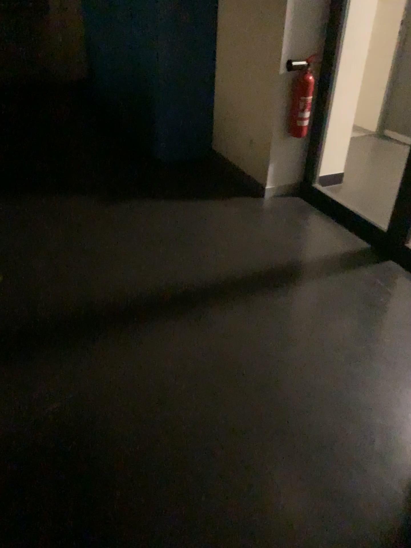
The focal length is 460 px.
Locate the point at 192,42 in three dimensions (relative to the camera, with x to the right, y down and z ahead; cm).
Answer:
(-9, -173, 351)

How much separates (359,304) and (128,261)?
1.28 meters

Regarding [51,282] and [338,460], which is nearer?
[338,460]

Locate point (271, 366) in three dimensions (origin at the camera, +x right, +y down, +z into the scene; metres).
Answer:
(0.29, 0.42, 1.95)

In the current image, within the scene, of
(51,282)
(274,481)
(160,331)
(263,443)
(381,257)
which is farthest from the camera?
(381,257)

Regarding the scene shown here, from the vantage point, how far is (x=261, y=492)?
1.48 m

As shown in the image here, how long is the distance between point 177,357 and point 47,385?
1.77ft

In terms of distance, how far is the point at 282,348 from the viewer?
6.70ft

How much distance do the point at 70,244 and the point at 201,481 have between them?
1.70 metres

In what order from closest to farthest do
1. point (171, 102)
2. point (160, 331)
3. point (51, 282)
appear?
point (160, 331), point (51, 282), point (171, 102)

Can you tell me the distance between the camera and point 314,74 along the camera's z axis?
302cm

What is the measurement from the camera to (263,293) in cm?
240

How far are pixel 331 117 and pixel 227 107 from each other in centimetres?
87

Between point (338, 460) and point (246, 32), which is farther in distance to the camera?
point (246, 32)

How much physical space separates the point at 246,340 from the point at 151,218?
1303 millimetres

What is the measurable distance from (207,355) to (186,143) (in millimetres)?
2424

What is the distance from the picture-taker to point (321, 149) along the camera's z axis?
3.26m

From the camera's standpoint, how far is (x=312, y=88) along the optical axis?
305cm

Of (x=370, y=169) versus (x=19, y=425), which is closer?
(x=19, y=425)

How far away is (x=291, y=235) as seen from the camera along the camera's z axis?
292 centimetres

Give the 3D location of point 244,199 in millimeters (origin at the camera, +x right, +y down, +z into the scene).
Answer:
(289, -507, 3359)

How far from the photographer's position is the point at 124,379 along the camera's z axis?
1.87 metres

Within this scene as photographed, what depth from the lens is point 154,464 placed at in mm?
1551
